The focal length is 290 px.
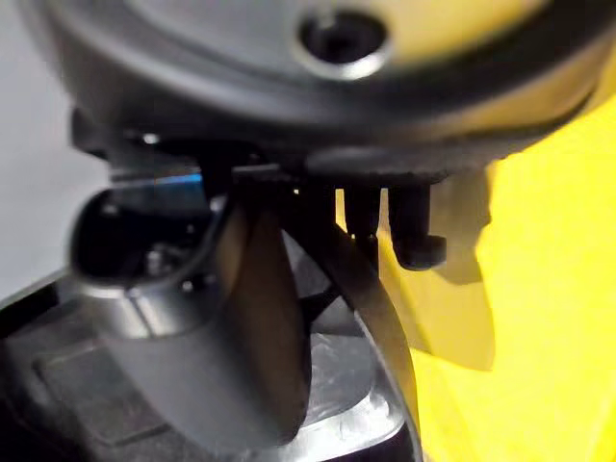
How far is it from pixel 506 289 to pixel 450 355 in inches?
2.89

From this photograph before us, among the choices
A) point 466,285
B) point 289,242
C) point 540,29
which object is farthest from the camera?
point 466,285

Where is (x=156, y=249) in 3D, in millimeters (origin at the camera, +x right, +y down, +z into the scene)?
(-28, 3, 52)

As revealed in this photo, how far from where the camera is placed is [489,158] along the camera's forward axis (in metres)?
0.063

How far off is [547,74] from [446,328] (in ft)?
0.517

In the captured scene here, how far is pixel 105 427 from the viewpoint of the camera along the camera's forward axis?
0.580 feet

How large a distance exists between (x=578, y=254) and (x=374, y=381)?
9.0 centimetres

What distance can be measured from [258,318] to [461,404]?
19.7cm

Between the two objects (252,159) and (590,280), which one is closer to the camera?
(252,159)

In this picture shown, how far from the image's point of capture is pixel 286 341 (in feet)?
0.236

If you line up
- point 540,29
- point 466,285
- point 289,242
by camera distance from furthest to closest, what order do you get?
point 466,285 > point 289,242 > point 540,29

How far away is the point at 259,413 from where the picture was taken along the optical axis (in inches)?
2.63

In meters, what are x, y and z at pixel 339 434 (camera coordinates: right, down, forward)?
(0.012, 0.093, 0.137)

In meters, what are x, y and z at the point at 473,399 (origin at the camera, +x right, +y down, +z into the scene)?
(0.099, 0.102, 0.182)

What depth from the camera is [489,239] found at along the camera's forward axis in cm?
12.4

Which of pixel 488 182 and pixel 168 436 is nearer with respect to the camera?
pixel 488 182

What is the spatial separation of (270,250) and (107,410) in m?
0.184

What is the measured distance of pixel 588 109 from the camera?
79 mm

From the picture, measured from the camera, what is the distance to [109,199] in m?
0.052

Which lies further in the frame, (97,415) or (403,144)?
(97,415)

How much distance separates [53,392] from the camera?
0.559 ft

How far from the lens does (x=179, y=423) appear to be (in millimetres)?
64

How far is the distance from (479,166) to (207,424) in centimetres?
12.1
